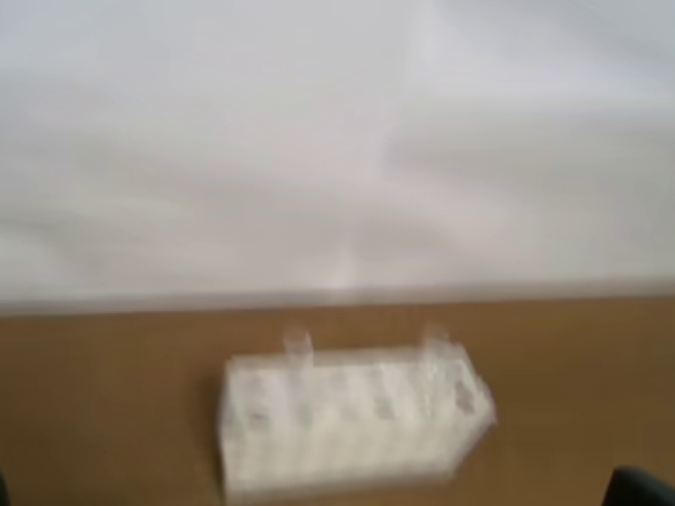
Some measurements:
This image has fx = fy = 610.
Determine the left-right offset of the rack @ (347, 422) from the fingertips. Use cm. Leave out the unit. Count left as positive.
-1.5

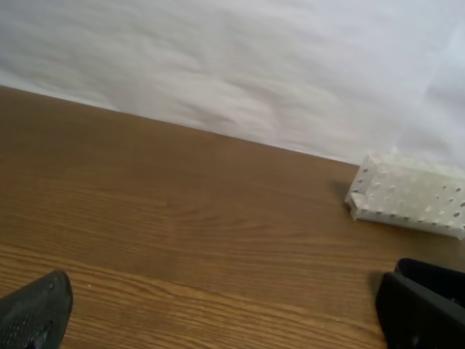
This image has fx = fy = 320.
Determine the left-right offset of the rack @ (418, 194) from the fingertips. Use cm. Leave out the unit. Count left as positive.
-25.7

